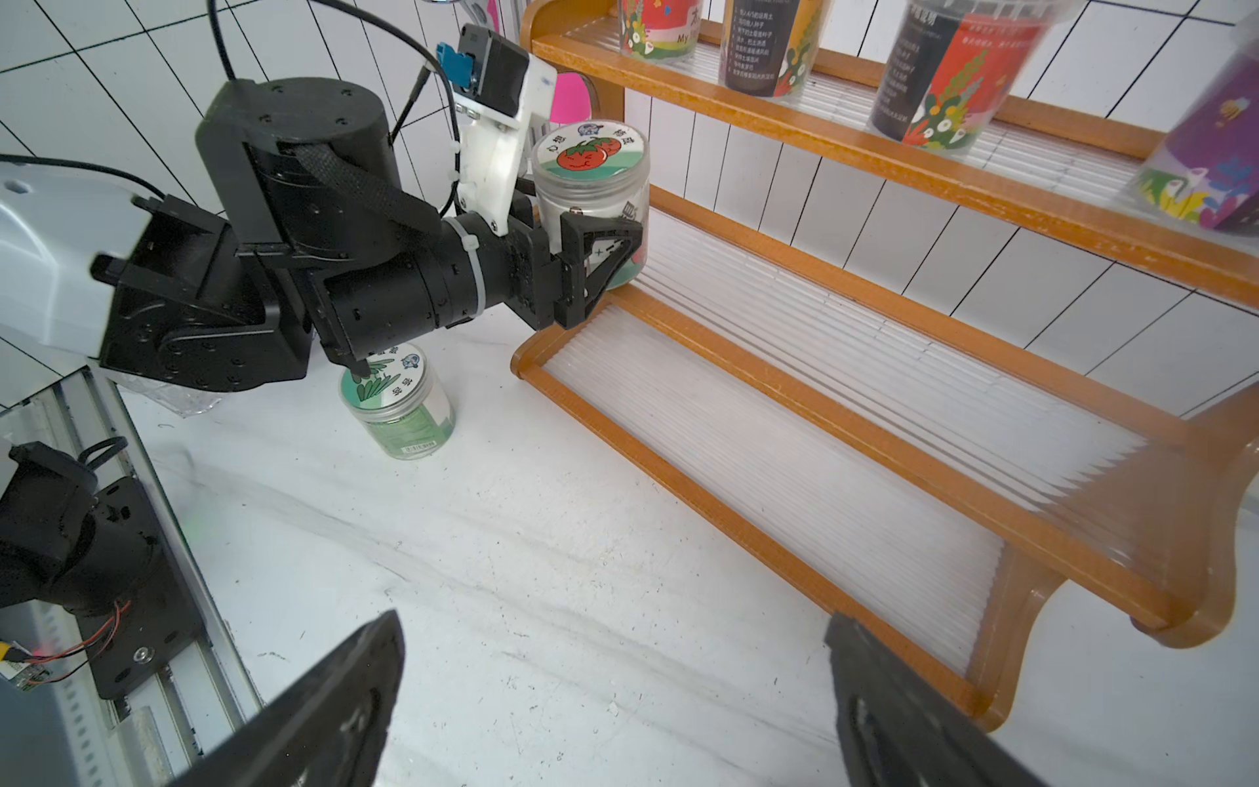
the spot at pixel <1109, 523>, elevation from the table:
147 mm
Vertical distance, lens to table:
406 mm
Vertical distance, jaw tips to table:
299 mm
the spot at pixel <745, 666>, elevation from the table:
0 mm
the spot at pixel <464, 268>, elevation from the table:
245 mm
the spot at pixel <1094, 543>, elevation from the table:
148 mm
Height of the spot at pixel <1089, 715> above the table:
0 mm
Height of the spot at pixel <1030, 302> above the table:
64 mm
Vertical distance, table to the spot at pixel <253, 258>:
276 mm
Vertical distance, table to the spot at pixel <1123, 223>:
289 mm
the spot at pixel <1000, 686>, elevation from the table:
37 mm
